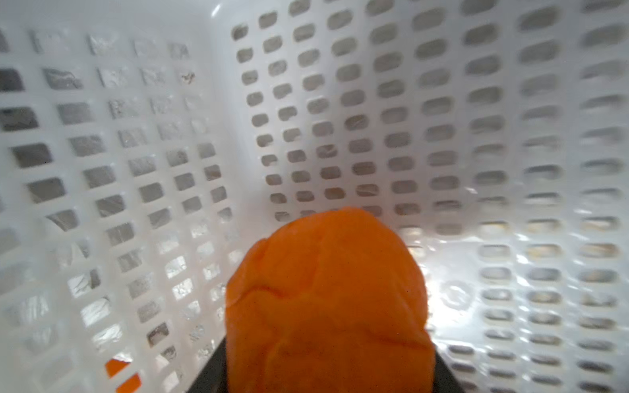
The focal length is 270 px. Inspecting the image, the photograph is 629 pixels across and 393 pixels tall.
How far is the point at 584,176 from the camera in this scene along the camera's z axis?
0.088m

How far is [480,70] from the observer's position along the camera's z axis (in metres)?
0.090

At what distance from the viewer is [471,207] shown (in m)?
0.106

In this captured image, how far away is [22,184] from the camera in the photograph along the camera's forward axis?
0.080 m

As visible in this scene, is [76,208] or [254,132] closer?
[76,208]

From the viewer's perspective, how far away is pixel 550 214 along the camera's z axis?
0.314 feet

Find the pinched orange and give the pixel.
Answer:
[327,299]

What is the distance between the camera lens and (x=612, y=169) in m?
0.085

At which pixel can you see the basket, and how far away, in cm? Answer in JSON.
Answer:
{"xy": [411, 114], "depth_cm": 10.4}

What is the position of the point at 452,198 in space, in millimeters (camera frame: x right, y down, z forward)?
(57, 1, 107)

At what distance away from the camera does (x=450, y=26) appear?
90mm

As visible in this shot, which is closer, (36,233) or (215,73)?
(36,233)

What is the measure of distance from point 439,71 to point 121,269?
137 mm

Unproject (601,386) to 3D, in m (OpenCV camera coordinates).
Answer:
(0.117, 0.072, 0.107)

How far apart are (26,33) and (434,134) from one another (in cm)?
13.4

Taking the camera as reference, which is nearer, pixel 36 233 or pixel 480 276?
pixel 36 233

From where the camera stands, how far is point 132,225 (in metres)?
0.102

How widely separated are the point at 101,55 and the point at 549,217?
168 millimetres

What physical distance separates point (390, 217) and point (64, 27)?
13.1cm
